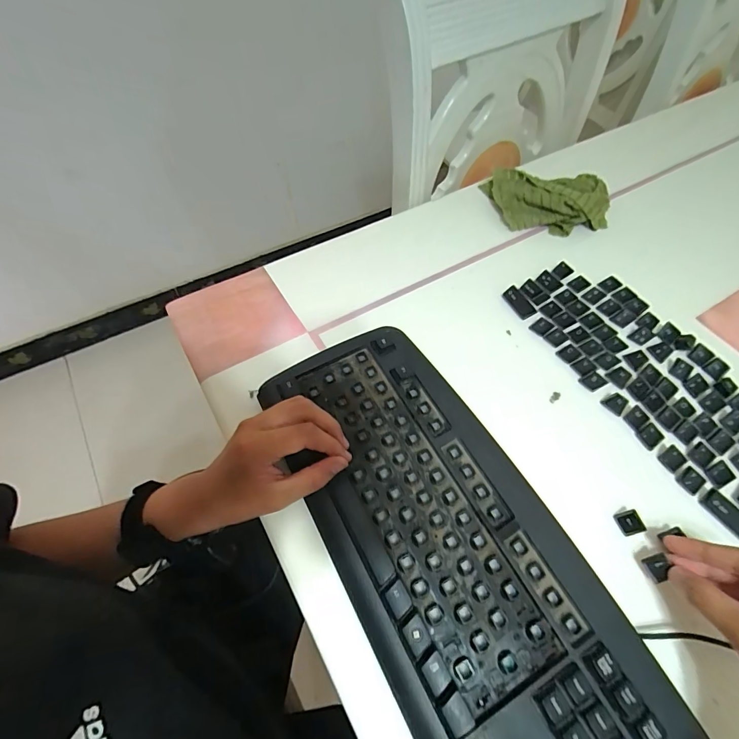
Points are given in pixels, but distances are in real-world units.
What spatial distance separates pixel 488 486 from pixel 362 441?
0.111 m

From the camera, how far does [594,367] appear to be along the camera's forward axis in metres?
0.389

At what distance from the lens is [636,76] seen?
1057 millimetres

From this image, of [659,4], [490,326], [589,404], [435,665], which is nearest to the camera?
[435,665]

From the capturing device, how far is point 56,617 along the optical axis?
0.703 ft

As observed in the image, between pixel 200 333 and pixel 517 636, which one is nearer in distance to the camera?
pixel 517 636

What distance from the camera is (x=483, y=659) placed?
26.7 cm

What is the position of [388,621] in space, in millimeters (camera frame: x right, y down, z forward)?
(13, 175, 271)

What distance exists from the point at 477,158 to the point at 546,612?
1.877 ft

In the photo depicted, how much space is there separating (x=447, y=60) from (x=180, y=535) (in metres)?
0.540

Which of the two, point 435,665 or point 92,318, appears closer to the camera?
point 435,665

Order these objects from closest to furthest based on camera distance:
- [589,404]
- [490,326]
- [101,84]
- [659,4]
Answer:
[589,404] < [490,326] < [101,84] < [659,4]

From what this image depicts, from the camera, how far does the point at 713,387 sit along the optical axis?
0.383 m

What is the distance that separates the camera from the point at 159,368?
3.855ft

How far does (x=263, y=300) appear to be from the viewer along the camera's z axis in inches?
16.73

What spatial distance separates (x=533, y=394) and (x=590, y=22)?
0.525 m

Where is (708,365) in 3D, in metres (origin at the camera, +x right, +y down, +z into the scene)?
(0.344, -0.004, 0.396)

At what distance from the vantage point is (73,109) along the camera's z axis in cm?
62.3

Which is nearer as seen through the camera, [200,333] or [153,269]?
[200,333]

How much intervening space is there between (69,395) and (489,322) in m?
1.212

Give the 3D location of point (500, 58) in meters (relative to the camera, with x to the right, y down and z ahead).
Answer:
(0.160, -0.380, 0.478)

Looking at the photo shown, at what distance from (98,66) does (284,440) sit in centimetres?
59.7

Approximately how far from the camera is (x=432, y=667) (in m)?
0.255
